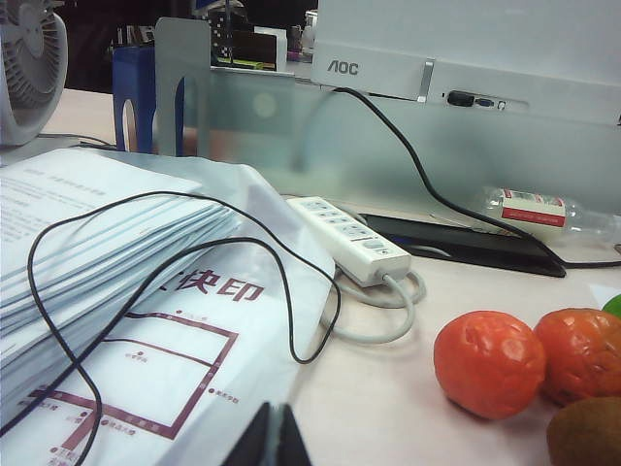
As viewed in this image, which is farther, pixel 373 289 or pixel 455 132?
pixel 455 132

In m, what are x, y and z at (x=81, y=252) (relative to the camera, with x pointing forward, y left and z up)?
(0.321, 0.172, -0.013)

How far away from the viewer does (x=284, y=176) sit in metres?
0.688

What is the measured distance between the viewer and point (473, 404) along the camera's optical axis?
0.986ft

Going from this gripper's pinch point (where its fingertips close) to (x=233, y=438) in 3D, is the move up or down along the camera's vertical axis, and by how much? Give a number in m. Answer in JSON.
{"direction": "down", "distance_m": 0.087}

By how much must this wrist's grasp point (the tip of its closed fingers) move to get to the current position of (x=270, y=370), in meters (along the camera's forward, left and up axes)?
(0.222, 0.026, -0.060)

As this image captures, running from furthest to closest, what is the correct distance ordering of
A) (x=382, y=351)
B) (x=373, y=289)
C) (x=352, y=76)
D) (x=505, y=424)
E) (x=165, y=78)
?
(x=352, y=76) > (x=165, y=78) > (x=373, y=289) > (x=382, y=351) > (x=505, y=424)

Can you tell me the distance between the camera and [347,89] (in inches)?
24.28

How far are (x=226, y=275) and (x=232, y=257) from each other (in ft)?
0.100

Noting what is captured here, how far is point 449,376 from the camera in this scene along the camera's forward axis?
308 mm

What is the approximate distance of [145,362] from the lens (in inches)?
11.74

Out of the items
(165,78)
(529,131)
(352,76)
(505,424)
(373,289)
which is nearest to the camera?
(505,424)

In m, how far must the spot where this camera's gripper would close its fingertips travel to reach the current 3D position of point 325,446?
0.218

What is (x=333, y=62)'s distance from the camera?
0.828m

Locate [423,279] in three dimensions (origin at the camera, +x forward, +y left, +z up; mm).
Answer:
(499, -118, -51)

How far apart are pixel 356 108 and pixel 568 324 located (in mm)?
410

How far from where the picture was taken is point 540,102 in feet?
2.362

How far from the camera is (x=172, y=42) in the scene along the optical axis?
504 mm

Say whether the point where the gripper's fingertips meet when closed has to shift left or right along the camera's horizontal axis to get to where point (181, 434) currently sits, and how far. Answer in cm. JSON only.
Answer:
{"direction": "left", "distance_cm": 7.1}

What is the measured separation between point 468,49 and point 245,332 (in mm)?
625

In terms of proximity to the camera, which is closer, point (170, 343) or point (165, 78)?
point (170, 343)

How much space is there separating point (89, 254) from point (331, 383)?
20.2 cm

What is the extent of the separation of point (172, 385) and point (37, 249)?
0.142 metres

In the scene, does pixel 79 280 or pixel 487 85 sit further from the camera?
pixel 487 85

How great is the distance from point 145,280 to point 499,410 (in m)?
0.272

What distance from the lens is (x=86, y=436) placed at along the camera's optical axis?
24.4cm

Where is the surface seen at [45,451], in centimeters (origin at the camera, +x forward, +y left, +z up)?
(23.2, 14.5, -11.5)
